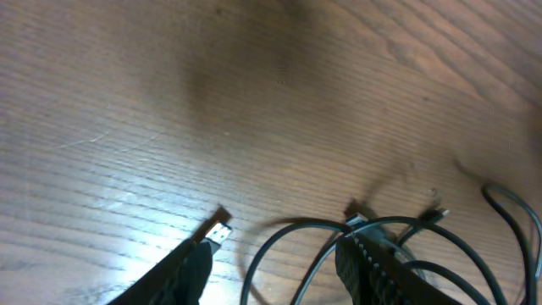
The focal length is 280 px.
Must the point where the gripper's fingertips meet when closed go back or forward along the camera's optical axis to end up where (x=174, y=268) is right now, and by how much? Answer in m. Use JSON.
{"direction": "back", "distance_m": 0.023}

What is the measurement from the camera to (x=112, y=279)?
166mm

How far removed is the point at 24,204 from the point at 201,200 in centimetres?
9.3

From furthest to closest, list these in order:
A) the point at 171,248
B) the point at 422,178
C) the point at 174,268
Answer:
1. the point at 422,178
2. the point at 171,248
3. the point at 174,268

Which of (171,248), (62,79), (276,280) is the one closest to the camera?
(62,79)

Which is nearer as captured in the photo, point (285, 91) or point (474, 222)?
point (285, 91)

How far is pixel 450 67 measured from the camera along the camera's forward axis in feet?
0.687

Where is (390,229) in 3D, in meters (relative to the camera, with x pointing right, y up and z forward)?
(0.093, -0.059, 0.219)

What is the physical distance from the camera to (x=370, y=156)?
0.202 meters

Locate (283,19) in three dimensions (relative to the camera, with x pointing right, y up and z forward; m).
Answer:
(0.005, 0.083, 0.169)

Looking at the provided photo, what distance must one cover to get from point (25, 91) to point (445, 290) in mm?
341

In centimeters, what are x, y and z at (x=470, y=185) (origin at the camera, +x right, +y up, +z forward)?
(16.9, -2.7, 23.6)

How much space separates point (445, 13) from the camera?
20.0cm

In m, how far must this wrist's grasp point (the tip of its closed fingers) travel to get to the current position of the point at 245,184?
0.088

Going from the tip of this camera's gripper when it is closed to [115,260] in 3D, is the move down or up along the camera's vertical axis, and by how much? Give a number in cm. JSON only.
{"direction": "down", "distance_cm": 3.0}

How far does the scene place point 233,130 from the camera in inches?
6.77

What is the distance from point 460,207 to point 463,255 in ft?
0.160

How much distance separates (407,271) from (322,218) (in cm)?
13.4

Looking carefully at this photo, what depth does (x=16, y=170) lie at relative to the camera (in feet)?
0.472

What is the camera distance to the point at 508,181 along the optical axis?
0.814 feet

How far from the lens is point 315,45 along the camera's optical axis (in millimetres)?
177

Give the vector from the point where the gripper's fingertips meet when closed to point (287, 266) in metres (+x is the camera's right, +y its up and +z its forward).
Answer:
(0.010, -0.047, 0.103)

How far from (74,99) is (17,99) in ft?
0.082

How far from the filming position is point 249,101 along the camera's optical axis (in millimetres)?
172

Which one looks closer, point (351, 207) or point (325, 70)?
point (325, 70)

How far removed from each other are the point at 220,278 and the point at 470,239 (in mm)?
223

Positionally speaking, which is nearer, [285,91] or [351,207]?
[285,91]
